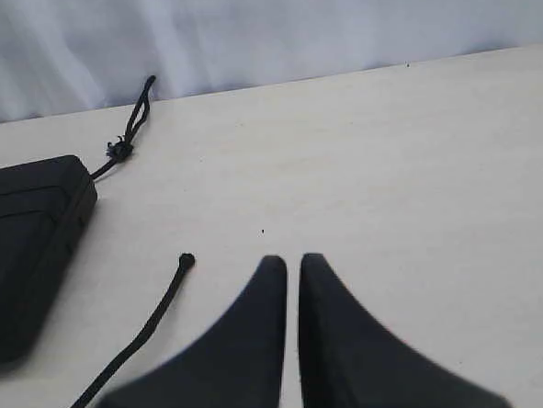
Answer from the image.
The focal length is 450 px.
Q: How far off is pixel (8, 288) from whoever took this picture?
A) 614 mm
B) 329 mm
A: B)
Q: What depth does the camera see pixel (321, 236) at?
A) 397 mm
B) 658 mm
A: A)
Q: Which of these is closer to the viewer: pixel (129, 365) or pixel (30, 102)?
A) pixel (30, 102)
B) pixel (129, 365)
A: B)
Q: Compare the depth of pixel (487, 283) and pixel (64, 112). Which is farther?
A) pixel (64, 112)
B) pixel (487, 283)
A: A)
